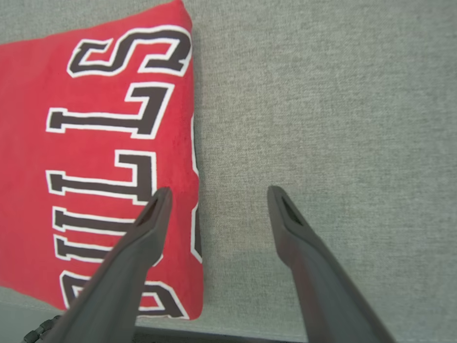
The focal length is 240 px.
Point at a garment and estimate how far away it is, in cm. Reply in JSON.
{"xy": [56, 113], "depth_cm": 12.4}
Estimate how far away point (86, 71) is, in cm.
12.1
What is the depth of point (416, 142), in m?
0.11
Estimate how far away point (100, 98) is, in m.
0.12
